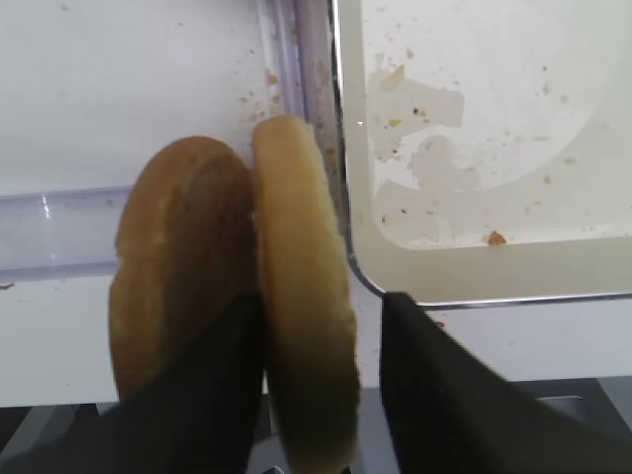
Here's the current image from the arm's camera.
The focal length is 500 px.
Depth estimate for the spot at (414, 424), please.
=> 3.6in.
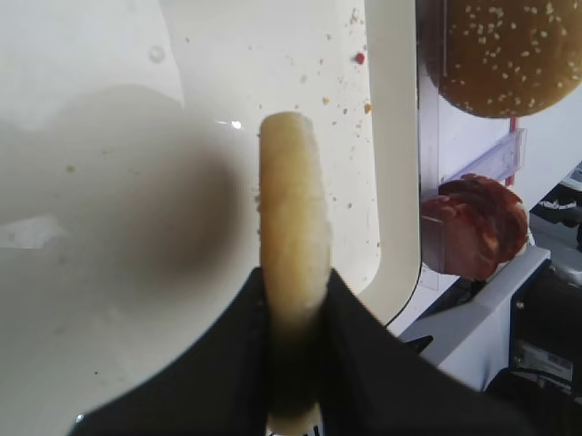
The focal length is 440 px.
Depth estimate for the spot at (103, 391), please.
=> 6.9in.
